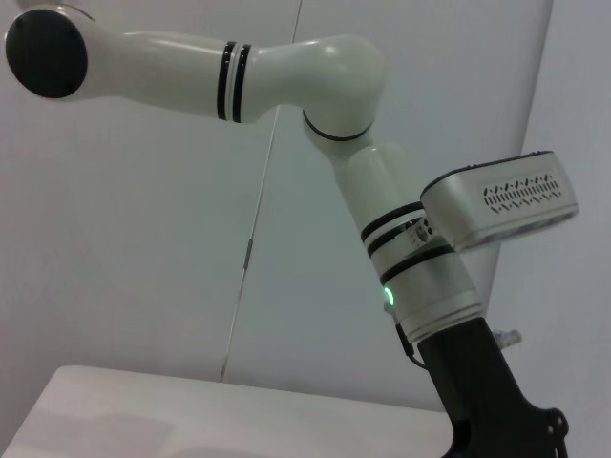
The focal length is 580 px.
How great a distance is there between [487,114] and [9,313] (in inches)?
25.42

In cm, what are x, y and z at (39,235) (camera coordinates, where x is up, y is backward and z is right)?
(-0.5, -65.6, -30.6)

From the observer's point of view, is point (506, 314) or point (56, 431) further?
point (506, 314)

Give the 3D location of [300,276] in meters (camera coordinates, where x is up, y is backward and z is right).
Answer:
(-0.059, -0.746, -0.015)

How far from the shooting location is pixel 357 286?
30.27 inches

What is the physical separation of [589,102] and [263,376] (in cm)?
53.1

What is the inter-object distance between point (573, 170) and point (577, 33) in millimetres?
186

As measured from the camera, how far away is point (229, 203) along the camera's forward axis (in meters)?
0.709

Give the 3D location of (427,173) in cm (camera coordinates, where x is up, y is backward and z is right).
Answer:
(7.8, -78.1, 15.5)

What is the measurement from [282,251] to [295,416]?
20.2cm

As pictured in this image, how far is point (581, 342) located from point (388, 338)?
24.1 centimetres

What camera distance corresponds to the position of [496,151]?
2.633ft

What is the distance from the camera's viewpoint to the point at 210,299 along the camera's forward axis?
0.717m

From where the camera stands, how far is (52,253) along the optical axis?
2.172ft

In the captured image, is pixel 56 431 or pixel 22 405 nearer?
pixel 56 431

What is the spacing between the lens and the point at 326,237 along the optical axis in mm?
750

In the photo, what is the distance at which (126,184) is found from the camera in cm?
67.5

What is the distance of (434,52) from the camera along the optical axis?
2.493 feet

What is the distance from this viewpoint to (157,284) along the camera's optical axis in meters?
0.698

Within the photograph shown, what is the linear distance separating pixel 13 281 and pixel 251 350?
0.287 m

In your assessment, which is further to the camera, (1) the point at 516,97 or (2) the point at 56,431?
(1) the point at 516,97
